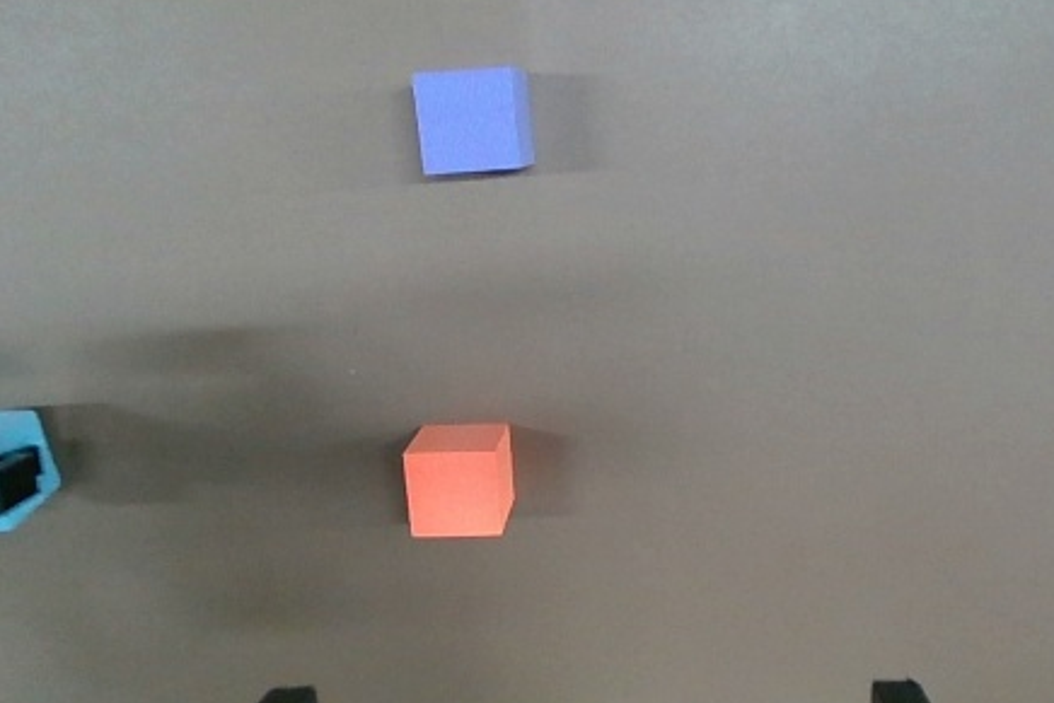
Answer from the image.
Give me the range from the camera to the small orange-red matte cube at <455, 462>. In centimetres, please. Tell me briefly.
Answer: 61.4 centimetres, roughly.
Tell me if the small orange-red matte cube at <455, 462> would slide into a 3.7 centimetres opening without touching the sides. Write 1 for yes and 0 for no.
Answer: 0
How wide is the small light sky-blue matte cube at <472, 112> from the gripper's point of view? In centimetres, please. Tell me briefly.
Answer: 6.7 centimetres
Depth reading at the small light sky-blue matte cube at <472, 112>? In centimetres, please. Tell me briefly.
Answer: Maybe 56.6 centimetres.
